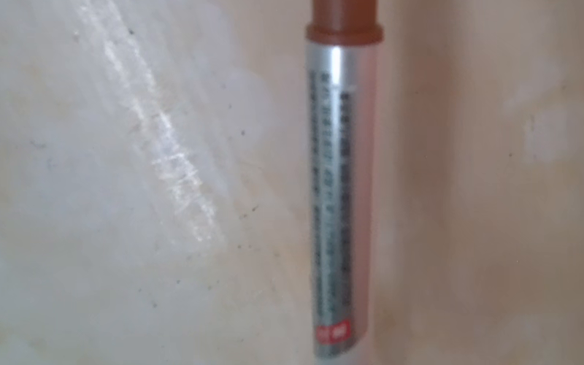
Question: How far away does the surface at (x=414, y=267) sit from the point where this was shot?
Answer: 11.9cm

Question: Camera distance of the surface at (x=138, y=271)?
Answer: 12.4cm

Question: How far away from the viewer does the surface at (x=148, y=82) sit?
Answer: 10.3cm

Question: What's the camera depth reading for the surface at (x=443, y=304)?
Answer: 12.3cm

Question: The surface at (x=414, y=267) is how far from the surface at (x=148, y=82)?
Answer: 7.2cm

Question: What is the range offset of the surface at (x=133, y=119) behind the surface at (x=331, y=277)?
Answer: 3.1cm

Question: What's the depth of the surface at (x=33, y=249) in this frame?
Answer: 12.2cm

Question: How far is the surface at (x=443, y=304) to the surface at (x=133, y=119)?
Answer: 8.4cm

